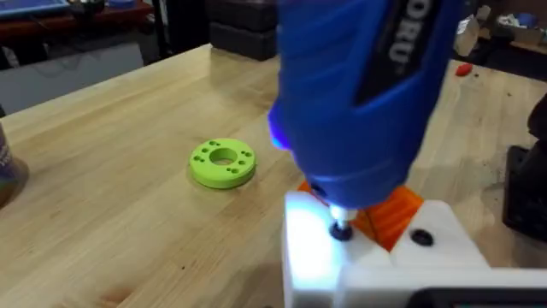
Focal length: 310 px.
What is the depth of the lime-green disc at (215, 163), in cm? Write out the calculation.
Actual size ≈ 8.5 cm
Opposite edges: (190, 163), (255, 163)
Size in pixels = 255 − 190 = 65 px
Depth = focal length × actual size / size in pixels = 310 × 8.5 / 65 = 40.5 cm
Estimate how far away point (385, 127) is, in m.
0.101
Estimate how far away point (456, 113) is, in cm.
60.5
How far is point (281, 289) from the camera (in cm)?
30.1
